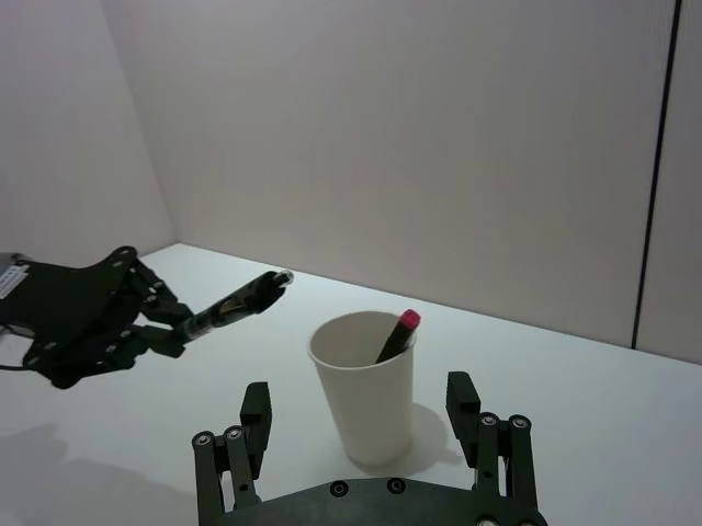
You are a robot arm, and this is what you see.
How wide should I open the fingers to get around the cup seen at 364,396, in m?
~0.072 meters
If you measured the cup seen at 364,396 with a tape, what would you get along its longest side, in m?
~0.131 meters
